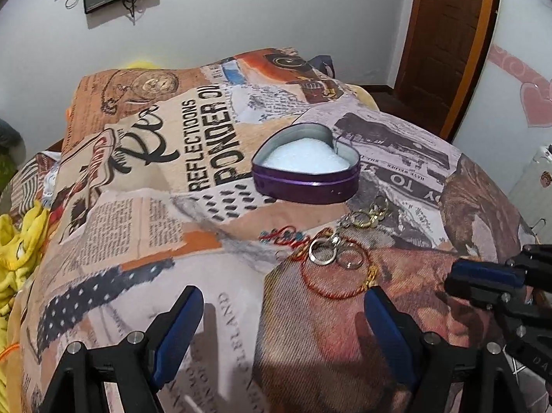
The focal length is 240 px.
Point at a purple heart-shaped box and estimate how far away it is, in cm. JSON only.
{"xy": [286, 185], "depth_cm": 20.8}
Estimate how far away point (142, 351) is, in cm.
6.3
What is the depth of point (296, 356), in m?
0.12
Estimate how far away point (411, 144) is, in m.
0.28
